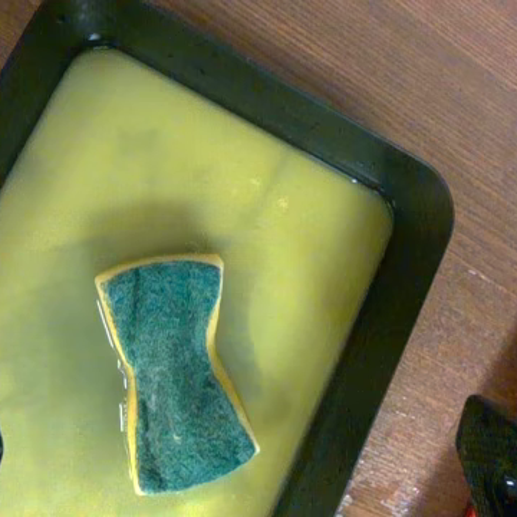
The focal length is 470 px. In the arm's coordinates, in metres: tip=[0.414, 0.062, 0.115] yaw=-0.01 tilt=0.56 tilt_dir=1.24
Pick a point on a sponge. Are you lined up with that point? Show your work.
Sponge: pixel (188, 432)
Spot straight below the gripper: (185, 360)
Error right in the picture ≈ 0.001 m
Error up in the picture ≈ -0.028 m
Picture right, in the arm's axes = (cos(yaw), sin(yaw)) = (cos(-0.01), sin(-0.01)) = (1.000, -0.010)
Picture up, in the arm's axes = (-sin(yaw), cos(yaw)) = (0.010, 1.000)
Move = error right × picture right + error up × picture up = 0.001 × (1.000, -0.010) + (-0.028) × (0.010, 1.000) = (0.001, -0.028) m
Goal = tip + move = (0.414, 0.062) + (0.001, -0.028) = (0.415, 0.034) m
Length of the move = √(0.001² + (-0.028)²) = 0.028 m
Lined up (within 0.02 m)? 0.028 ≥ 0.02, so no
